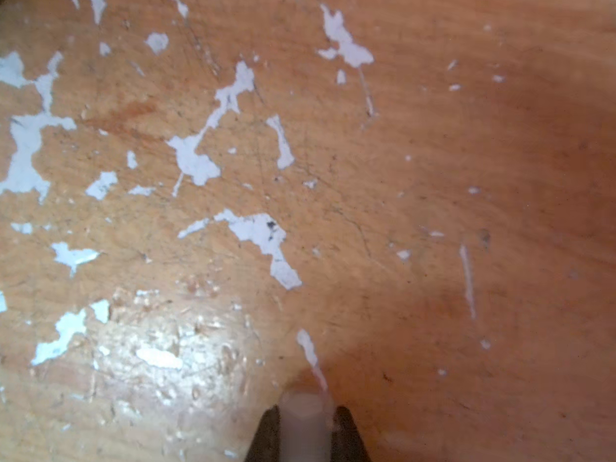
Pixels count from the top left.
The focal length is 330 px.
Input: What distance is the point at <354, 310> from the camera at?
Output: Approximately 100mm.
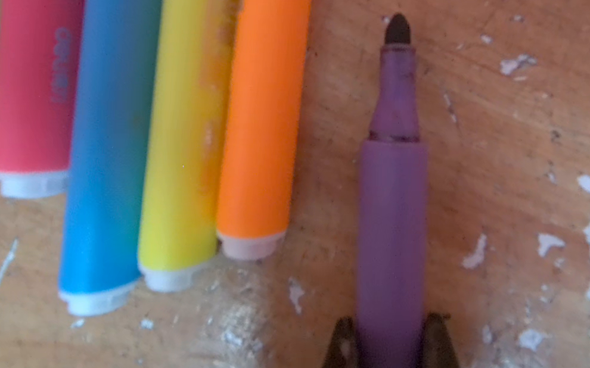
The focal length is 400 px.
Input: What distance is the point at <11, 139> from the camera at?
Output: Approximately 96mm.
